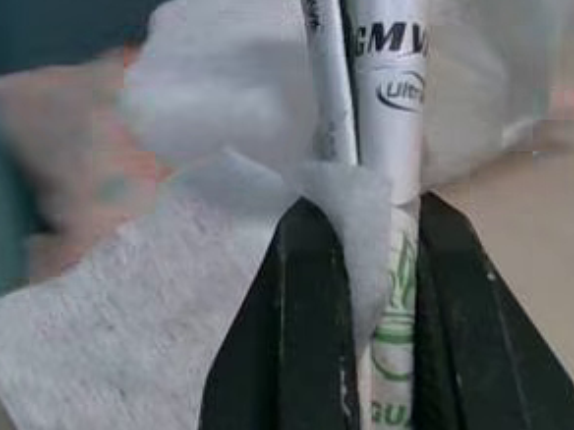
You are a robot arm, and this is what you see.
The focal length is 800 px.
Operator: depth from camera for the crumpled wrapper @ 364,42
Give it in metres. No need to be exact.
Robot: 0.10 m
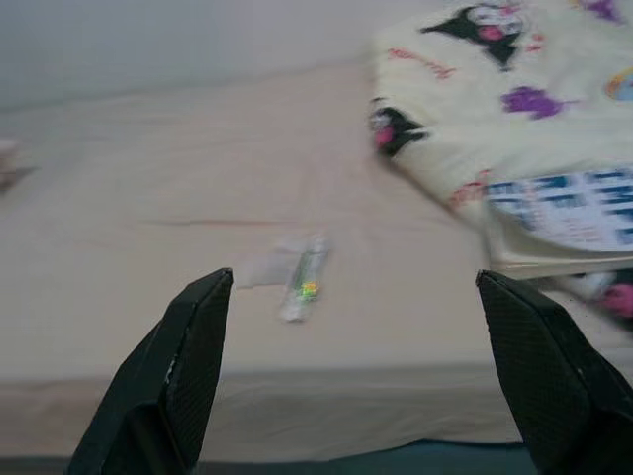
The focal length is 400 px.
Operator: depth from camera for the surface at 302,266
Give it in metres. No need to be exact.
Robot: 0.57 m
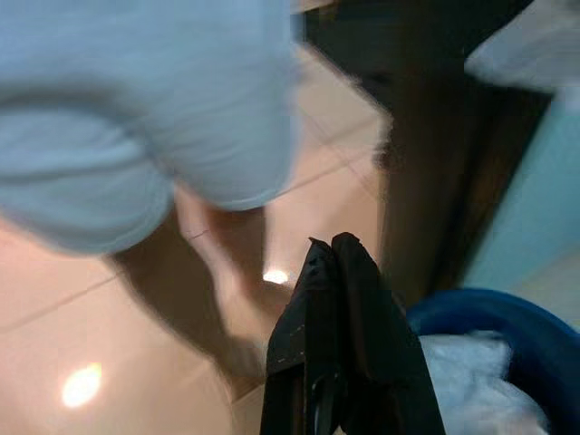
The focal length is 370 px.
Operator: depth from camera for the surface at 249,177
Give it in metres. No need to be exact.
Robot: 0.38 m
